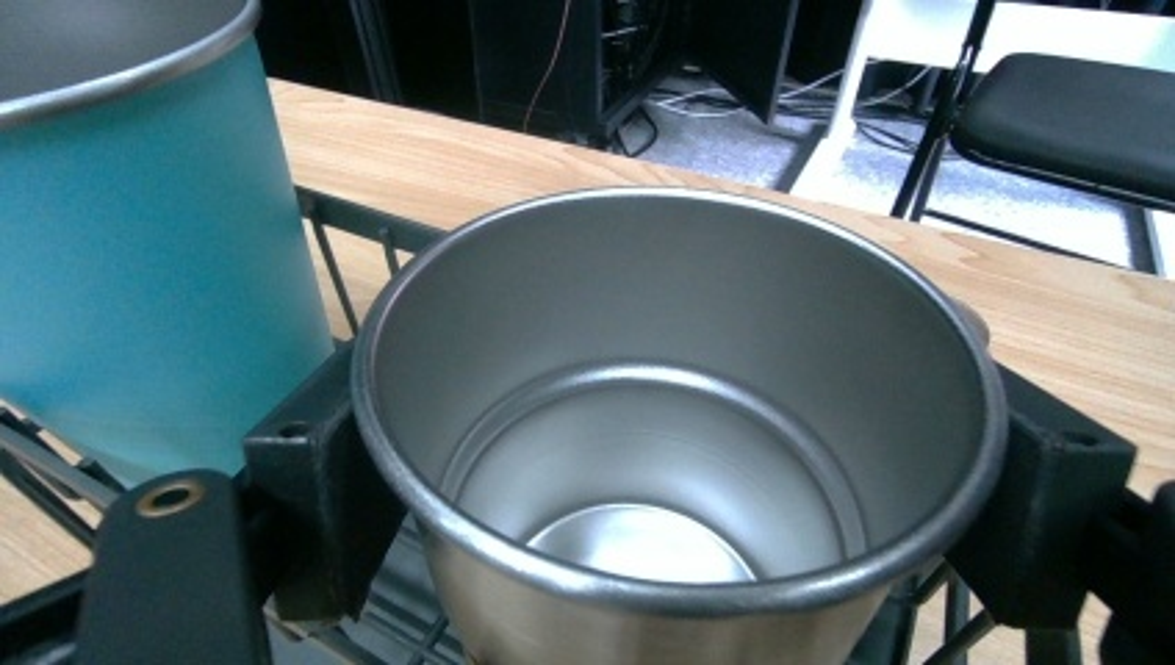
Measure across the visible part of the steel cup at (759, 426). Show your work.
Physical size ≈ 7.0 cm
Edges: (361, 426), (1007, 426)
Size in the image = 1007 - 361 = 646 px
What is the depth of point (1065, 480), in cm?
6.5
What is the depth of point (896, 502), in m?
0.087
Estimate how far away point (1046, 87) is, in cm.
85.6
